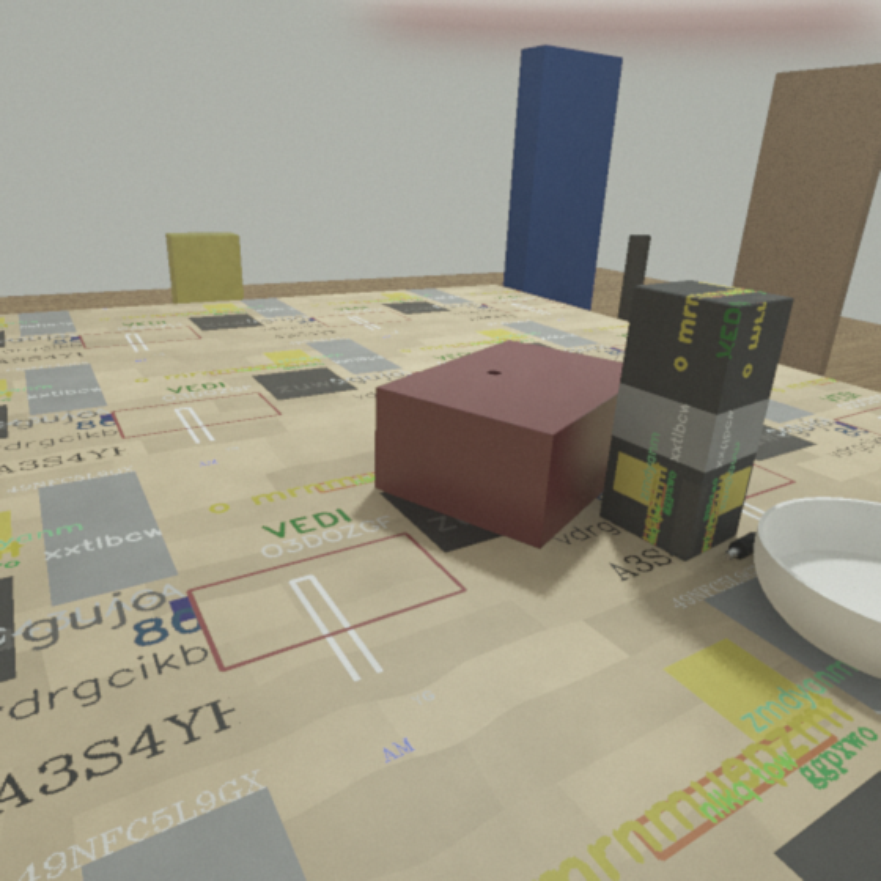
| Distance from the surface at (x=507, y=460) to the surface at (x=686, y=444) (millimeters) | 100 mm |
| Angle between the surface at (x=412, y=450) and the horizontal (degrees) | 90° |
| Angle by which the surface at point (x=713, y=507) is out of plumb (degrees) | 0° |
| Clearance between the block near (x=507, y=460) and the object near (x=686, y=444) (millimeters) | 12 mm |
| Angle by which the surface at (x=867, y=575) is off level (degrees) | 0° |
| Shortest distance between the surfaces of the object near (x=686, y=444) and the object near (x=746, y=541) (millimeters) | 8 mm |
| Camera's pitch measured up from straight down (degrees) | 68° |
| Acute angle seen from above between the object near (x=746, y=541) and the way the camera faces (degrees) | 51° |
